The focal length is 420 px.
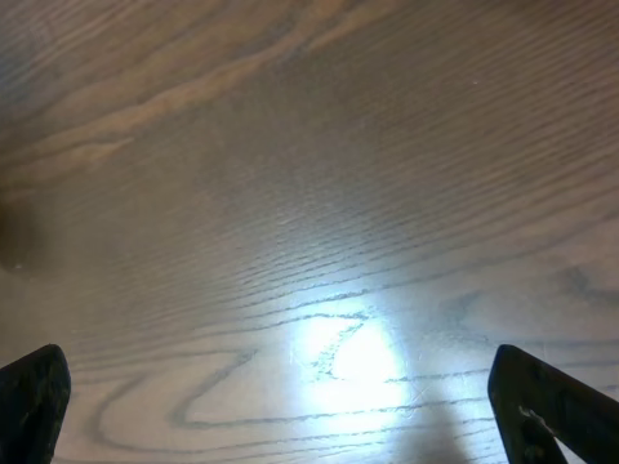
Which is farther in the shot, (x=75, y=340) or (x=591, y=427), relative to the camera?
(x=75, y=340)

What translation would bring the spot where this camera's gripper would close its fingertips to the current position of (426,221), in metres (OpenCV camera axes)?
(0.081, -0.041, 0.177)

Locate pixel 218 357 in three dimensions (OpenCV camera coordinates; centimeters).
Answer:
(-7.2, 9.9, 32.6)

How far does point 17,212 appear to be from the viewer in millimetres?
334

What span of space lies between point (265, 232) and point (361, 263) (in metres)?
0.070

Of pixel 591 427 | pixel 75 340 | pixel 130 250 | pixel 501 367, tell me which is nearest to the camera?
pixel 591 427

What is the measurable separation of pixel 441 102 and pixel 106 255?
0.271 meters

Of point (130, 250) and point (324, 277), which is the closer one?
point (324, 277)

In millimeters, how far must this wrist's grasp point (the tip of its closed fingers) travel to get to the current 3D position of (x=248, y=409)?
262

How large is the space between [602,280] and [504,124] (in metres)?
0.109

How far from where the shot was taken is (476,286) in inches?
10.81

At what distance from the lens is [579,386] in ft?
0.241

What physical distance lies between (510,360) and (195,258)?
25.6cm

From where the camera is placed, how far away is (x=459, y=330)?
0.929 feet

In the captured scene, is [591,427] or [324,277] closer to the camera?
[591,427]

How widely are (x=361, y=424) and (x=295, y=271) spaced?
0.125 meters

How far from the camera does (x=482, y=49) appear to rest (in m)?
0.244

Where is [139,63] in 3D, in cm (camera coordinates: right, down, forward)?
(-12.0, -11.9, 28.4)

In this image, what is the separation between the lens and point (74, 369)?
35.9 centimetres

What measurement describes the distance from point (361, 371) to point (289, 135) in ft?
0.568

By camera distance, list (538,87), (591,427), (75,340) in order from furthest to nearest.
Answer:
(75,340), (538,87), (591,427)

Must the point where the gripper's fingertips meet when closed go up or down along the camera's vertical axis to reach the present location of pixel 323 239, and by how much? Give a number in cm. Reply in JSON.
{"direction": "up", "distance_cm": 3.0}

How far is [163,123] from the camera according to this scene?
29.1 cm

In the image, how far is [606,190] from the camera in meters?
0.249

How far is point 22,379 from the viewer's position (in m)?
0.078

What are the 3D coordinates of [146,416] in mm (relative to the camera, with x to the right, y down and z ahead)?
(-143, 162, 355)

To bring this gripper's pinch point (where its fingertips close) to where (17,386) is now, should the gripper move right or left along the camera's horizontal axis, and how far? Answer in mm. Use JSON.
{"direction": "left", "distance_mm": 49}
